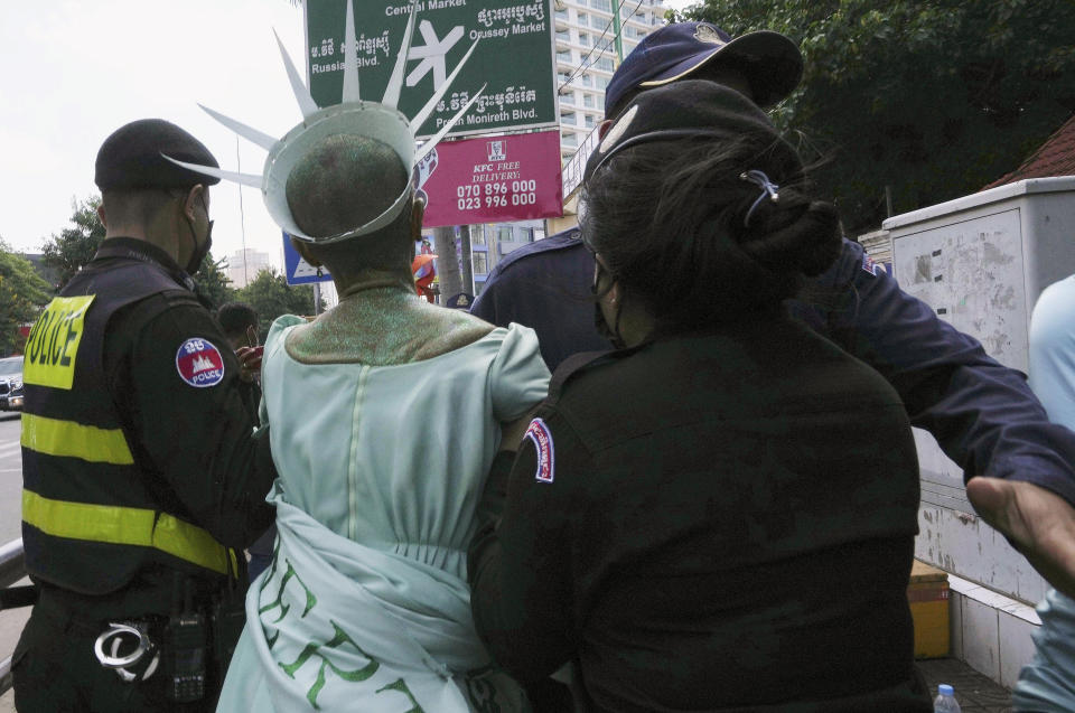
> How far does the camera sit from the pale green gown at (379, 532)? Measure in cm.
Approximately 161.4 centimeters.
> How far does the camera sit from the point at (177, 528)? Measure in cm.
Approximately 197.3 centimeters.
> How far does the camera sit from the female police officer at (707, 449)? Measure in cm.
Approximately 133.2 centimeters.
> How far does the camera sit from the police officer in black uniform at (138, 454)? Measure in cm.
Approximately 197.0 centimeters.
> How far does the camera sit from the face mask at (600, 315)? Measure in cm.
Approximately 154.2 centimeters.
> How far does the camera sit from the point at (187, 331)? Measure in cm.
Approximately 195.8 centimeters.
